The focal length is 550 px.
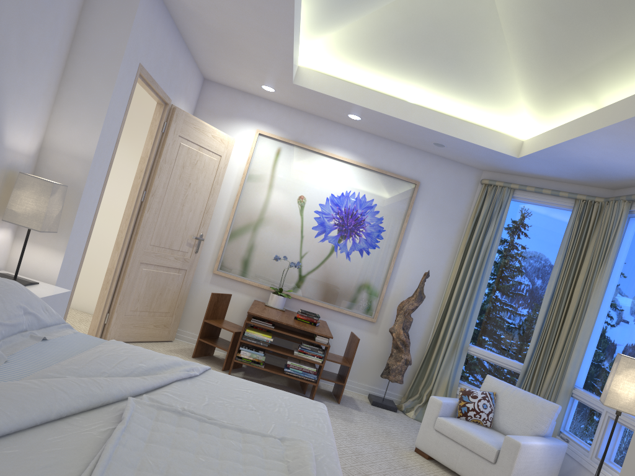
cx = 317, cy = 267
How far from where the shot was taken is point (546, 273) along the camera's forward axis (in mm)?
5000

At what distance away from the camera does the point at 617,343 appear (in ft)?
13.6

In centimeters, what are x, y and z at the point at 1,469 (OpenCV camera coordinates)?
(-78, 50, 135)

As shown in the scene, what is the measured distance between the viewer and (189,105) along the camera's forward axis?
5046mm

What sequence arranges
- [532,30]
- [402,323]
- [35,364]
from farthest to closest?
1. [402,323]
2. [532,30]
3. [35,364]

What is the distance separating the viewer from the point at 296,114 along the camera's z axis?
5351 millimetres

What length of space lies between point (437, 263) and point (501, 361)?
3.66 feet

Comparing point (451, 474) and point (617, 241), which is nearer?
point (451, 474)

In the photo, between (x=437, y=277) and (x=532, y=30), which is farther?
(x=437, y=277)

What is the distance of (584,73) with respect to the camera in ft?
11.7

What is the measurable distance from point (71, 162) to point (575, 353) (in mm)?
3939

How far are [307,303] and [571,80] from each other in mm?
2990

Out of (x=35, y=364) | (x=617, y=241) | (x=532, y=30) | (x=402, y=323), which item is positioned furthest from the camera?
(x=402, y=323)

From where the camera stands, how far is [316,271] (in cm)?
543

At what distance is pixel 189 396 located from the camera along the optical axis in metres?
2.24

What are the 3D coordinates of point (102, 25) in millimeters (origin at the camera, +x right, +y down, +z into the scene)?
(-1249, -1410, 3193)

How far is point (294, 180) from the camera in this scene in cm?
537

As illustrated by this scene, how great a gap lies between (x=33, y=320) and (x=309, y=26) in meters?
2.83

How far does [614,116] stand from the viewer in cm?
329

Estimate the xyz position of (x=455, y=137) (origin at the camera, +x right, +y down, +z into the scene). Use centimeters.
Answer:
(116, -109, 460)

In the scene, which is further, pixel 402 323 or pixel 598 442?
pixel 402 323

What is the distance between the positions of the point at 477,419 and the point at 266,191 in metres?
2.82

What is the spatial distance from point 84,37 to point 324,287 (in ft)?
10.1
